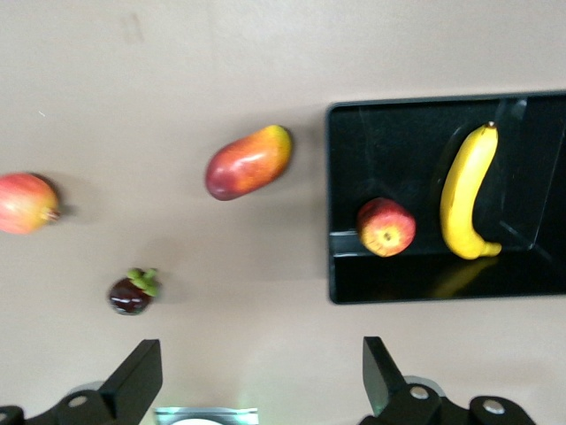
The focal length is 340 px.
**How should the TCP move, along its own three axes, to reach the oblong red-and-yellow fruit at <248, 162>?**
The hand-frame displacement from the fingertips to the oblong red-and-yellow fruit at <248, 162> is 33 mm to the left, 104 mm up and 245 mm forward.

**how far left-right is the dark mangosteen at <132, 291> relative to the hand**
The side-to-side move that centers the gripper on the dark mangosteen at <132, 291> is 213 mm to the left.

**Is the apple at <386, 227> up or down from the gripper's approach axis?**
In the gripper frame, pointing straight at the apple at <386, 227> requires the gripper to move up.

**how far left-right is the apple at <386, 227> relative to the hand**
The side-to-side move that centers the gripper on the apple at <386, 227> is 134 mm to the right.

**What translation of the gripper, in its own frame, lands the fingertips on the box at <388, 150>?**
The fingertips will meet the box at <388, 150> after a gripper-frame move of 144 mm to the right, 122 mm up and 295 mm forward.

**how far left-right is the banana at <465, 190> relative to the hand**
The side-to-side move that centers the gripper on the banana at <465, 190> is 239 mm to the right.

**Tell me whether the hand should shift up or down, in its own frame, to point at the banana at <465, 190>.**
In the gripper's frame, the vertical direction toward the banana at <465, 190> is up.

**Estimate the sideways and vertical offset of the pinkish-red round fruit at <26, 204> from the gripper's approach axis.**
The alignment correction needed for the pinkish-red round fruit at <26, 204> in the tool frame is 314 mm to the left and 54 mm up.

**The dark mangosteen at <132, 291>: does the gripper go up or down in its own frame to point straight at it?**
In the gripper's frame, pointing straight at the dark mangosteen at <132, 291> requires the gripper to move down.

